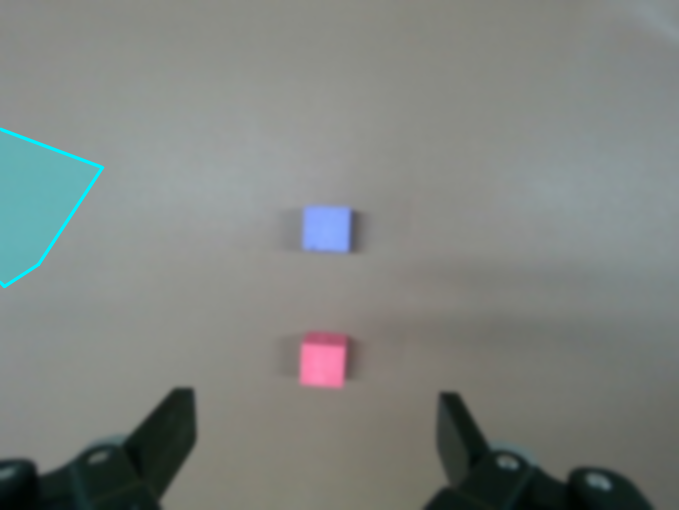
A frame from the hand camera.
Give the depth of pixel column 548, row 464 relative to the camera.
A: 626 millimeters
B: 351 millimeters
A
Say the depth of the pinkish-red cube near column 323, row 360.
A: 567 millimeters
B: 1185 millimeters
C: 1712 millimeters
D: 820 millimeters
A
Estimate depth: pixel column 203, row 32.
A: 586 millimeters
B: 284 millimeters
A
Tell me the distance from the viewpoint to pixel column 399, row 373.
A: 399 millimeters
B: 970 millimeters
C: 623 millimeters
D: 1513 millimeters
C
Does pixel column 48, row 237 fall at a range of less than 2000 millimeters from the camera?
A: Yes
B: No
A
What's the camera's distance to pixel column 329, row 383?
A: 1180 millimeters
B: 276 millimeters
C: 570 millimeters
C
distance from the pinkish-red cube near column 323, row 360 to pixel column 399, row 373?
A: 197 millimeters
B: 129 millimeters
B
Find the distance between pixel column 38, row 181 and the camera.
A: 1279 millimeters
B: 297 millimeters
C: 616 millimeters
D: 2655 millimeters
C
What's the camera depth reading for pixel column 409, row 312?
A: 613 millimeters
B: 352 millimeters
A
